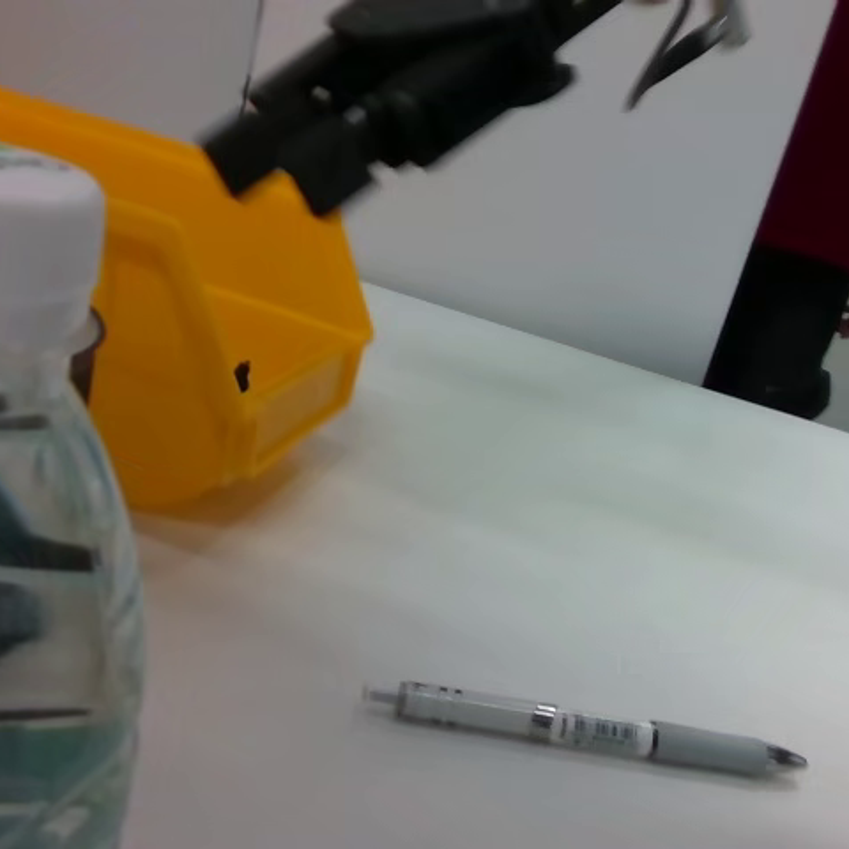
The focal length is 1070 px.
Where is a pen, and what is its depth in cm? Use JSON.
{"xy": [581, 726], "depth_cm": 34.7}
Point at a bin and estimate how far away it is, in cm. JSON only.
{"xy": [220, 354], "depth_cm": 37.9}
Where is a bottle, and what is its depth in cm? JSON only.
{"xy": [6, 533], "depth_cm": 13.4}
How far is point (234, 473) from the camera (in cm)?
40.1
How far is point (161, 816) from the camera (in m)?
0.282
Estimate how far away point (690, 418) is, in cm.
71.1
